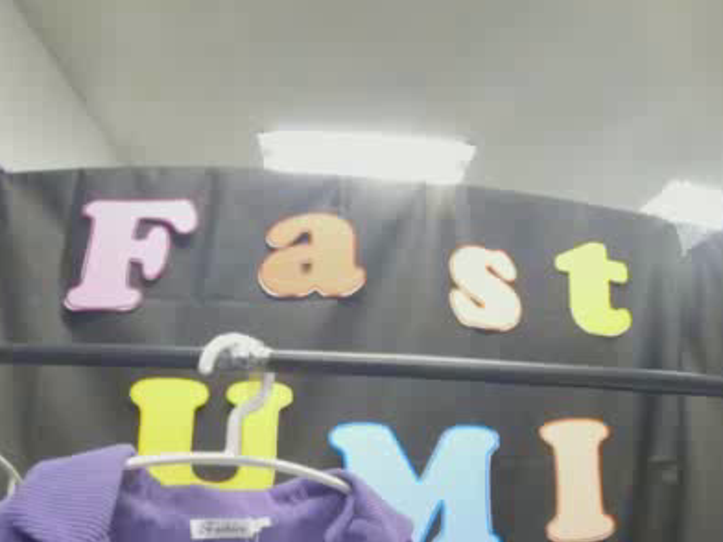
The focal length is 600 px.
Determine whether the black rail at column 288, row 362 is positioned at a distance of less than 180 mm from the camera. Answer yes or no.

No.

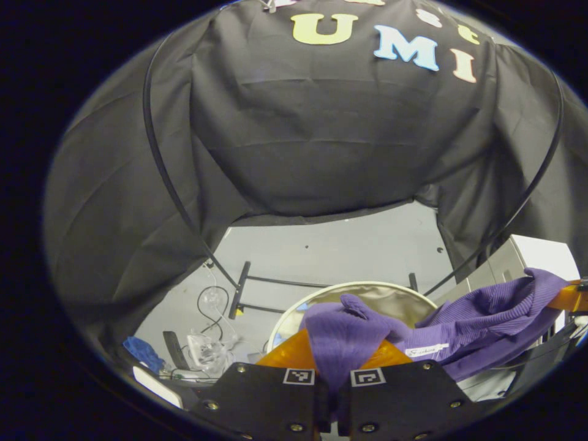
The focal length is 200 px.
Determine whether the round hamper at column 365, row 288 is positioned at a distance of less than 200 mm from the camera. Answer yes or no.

No.

